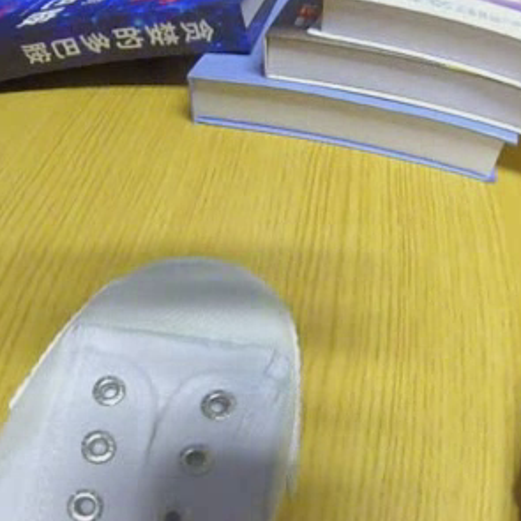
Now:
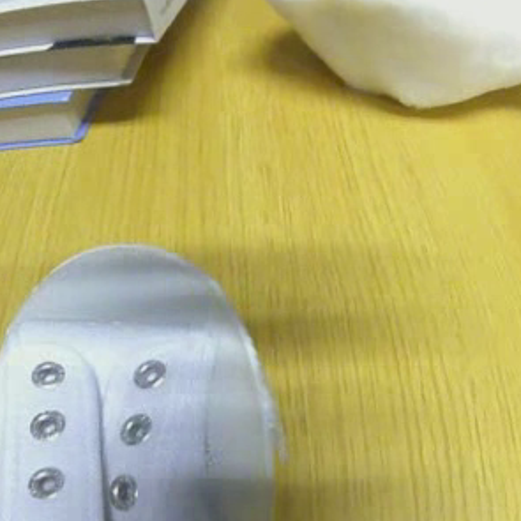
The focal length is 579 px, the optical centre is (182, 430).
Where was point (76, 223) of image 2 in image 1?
out of view
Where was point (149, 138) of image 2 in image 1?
out of view
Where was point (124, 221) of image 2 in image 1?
out of view
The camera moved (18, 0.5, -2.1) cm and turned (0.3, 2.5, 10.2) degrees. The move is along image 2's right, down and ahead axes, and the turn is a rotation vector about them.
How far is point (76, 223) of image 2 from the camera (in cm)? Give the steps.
Match in image 1: out of view, so can't triangulate
Depth by eye ≈ 24.8 cm
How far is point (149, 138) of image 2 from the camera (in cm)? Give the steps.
Match in image 1: out of view, so can't triangulate
Depth by eye ≈ 26.6 cm
